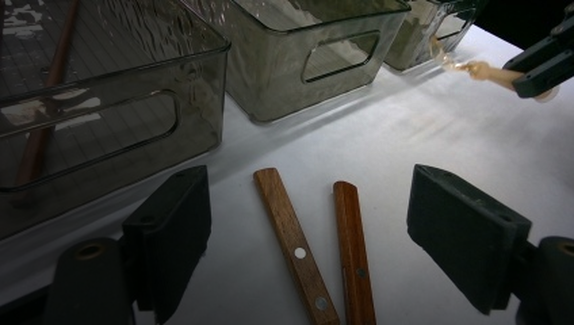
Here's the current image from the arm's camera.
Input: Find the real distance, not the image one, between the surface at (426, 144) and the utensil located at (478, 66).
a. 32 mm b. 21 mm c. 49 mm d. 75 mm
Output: d.
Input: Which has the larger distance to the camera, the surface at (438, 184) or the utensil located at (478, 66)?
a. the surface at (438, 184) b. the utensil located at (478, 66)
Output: b.
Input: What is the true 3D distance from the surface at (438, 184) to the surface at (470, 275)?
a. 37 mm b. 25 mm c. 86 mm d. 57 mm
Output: b.
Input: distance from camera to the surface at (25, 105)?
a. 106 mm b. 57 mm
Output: a.
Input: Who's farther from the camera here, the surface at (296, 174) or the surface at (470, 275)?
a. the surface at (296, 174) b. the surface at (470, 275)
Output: a.
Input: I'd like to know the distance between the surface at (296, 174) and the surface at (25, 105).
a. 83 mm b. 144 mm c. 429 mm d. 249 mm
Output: b.
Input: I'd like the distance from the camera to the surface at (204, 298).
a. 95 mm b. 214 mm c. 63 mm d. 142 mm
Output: d.
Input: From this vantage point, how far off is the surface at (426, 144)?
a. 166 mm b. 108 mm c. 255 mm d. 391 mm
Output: c.
